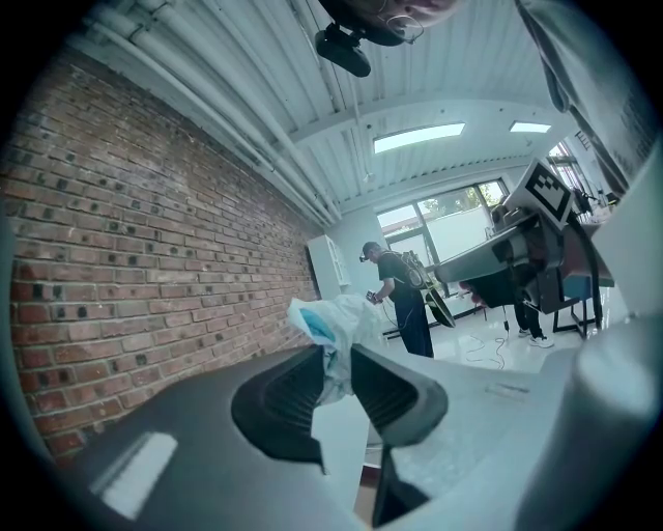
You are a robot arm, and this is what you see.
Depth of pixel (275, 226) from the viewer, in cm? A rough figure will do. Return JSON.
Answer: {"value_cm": 140}
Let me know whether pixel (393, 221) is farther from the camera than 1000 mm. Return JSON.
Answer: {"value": true}
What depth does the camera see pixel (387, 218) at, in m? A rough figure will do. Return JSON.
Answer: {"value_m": 3.14}
